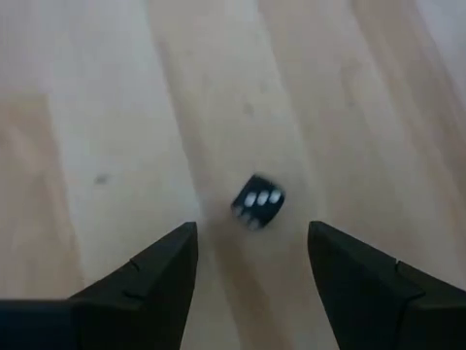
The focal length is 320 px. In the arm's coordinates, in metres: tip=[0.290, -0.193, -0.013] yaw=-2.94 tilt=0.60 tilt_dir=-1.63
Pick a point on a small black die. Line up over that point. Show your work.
Small black die: pixel (259, 202)
Where the gripper would land: (255, 233)
Error right in the image: about 0.000 m
Error up in the image: about 0.010 m
Image right, in the arm's axes = (cos(yaw), sin(yaw)) = (cos(-2.94), sin(-2.94)) = (-0.980, -0.200)
Image up, in the arm's axes = (-sin(yaw), cos(yaw)) = (0.200, -0.980)
Move = error right * image right + error up * image up = 0.000 * (-0.980, -0.200) + 0.010 * (0.200, -0.980) = (0.002, -0.010) m
New position = tip + move = (0.290, -0.193) + (0.002, -0.010) = (0.292, -0.203) m
Distance to move = sqrt(0.002^2 + (-0.010)^2) = 0.010 m
Lined up before moving (within 0.02 m)? 0.010 < 0.02, so yes
